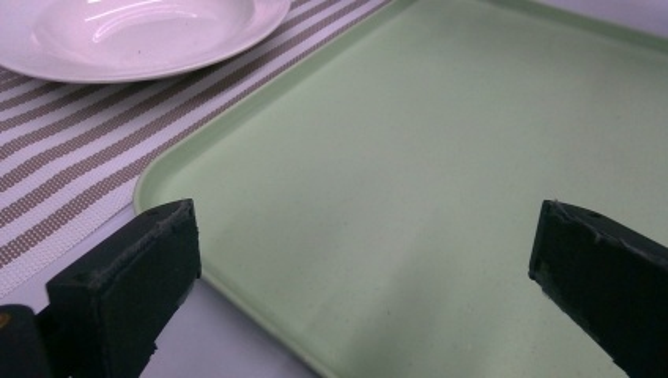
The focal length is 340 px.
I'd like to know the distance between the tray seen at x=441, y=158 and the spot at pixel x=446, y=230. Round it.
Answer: 5 cm
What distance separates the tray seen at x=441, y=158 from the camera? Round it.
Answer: 21 cm
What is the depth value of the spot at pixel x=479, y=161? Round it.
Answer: 21 cm
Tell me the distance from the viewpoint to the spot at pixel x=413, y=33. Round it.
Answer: 30 cm
